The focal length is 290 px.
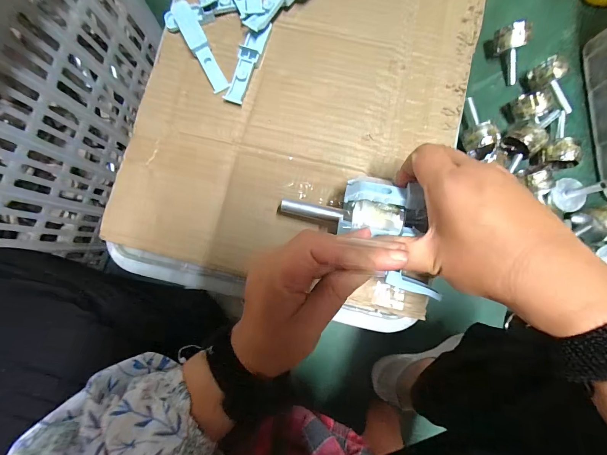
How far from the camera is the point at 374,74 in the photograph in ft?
1.024

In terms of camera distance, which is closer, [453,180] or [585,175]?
[453,180]

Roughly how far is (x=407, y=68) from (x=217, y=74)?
0.202 metres

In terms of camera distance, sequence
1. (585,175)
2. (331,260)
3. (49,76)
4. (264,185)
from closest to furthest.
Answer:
(331,260) < (264,185) < (49,76) < (585,175)

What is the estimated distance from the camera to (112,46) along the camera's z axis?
42.4 cm

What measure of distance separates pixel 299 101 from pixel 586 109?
664 millimetres

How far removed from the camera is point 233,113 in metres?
0.311

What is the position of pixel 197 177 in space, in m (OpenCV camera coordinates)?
(-0.111, -0.052, 0.306)

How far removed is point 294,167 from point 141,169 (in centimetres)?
15.9

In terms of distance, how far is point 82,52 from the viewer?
383 millimetres

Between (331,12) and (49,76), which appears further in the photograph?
(49,76)

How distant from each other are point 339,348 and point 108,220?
454mm

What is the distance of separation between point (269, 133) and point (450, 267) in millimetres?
219

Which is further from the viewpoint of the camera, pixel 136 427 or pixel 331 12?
pixel 331 12

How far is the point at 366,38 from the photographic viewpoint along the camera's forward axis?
316 millimetres

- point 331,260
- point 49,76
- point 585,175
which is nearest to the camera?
point 331,260

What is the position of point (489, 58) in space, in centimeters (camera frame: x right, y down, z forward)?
(39.2, -35.6, 61.8)

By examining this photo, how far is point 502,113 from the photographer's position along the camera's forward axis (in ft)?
1.988

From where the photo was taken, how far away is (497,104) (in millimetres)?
608

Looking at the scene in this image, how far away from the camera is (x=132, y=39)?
455mm

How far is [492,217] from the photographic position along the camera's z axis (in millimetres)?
162

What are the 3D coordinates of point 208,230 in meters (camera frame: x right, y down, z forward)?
(-0.097, 0.003, 0.299)

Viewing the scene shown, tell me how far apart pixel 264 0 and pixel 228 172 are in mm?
181
